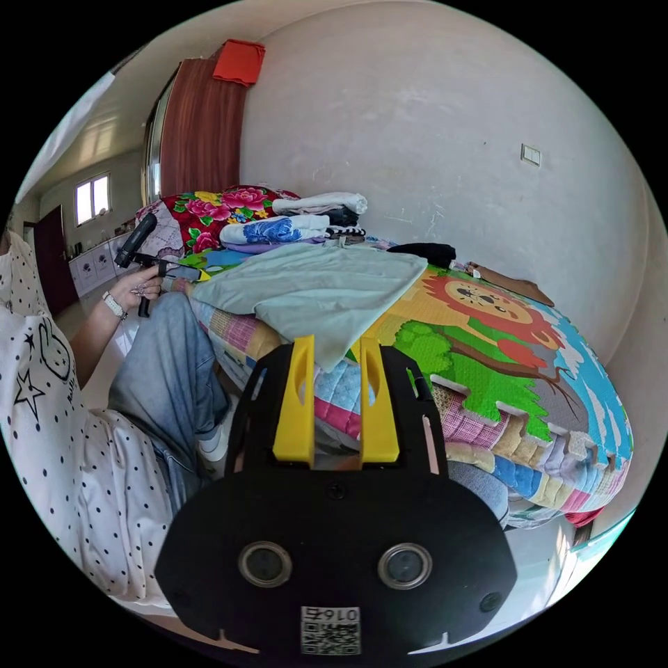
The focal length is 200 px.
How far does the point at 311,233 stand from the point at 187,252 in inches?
24.80

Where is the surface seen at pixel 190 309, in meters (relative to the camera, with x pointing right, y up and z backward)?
(-0.502, 0.105, -0.562)

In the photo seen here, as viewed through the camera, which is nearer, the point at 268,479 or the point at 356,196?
the point at 268,479

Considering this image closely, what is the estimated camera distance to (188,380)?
495 millimetres

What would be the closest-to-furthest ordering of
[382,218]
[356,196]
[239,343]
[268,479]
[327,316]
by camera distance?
[268,479] → [327,316] → [239,343] → [356,196] → [382,218]

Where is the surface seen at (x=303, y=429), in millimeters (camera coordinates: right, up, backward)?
(-12, -33, -67)

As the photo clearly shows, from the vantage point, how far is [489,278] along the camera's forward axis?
2.614 ft

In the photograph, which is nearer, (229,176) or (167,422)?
(167,422)

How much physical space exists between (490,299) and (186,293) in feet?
3.39

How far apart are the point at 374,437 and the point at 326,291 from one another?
0.38m

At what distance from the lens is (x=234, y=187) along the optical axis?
1.17 metres

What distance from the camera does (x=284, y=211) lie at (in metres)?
1.02

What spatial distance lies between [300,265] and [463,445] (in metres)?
0.62

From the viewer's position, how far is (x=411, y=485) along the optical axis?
45 millimetres

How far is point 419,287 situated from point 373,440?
1.812 ft

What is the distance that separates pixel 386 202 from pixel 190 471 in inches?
65.50

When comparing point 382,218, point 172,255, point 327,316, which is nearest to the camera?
point 327,316

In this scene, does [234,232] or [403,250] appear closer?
[234,232]

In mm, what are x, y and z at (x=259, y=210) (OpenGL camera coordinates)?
(-518, 867, -1093)

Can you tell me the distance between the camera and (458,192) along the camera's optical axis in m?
0.87

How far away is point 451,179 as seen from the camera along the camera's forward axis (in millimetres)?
846

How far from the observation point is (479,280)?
29.24 inches

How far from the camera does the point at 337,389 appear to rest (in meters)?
0.29
